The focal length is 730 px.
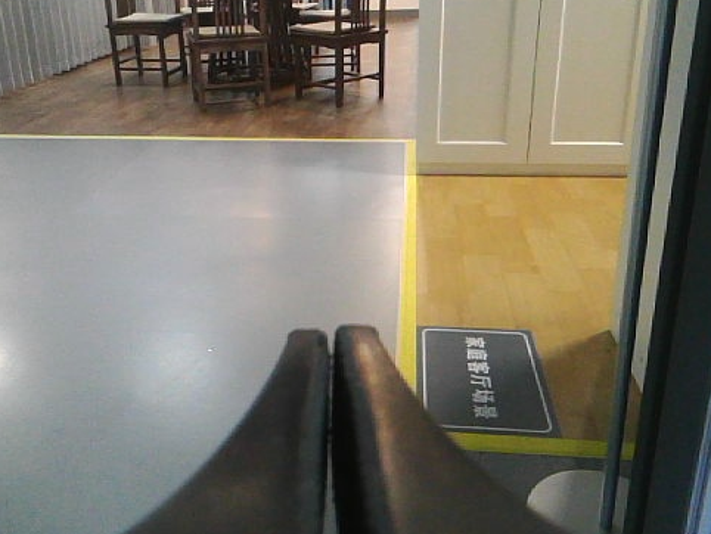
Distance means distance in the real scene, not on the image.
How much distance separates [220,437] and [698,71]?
4.345ft

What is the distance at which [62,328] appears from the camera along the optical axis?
2044mm

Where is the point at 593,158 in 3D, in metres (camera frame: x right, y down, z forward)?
(1.057, -0.484, 3.257)

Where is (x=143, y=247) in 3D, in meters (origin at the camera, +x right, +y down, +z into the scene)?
(-0.745, -0.070, 2.544)

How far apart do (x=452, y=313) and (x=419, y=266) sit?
321mm

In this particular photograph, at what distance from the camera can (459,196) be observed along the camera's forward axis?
2.995 meters

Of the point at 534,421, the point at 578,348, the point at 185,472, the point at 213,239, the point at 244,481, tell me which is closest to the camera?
the point at 244,481

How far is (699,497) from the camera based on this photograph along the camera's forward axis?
0.585 metres

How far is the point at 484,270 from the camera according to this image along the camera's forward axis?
236.8 cm

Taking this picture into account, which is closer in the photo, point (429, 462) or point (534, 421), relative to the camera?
point (429, 462)

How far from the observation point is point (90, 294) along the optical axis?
2.224 m

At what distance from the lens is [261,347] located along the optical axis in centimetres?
194.0

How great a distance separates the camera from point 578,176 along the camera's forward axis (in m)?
3.241

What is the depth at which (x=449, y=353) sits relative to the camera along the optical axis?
1925 mm

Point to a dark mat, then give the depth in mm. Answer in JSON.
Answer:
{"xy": [484, 376], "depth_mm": 1823}

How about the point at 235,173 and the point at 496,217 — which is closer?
the point at 496,217

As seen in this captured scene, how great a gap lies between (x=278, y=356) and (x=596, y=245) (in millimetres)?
1246

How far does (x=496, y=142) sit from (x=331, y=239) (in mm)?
1121
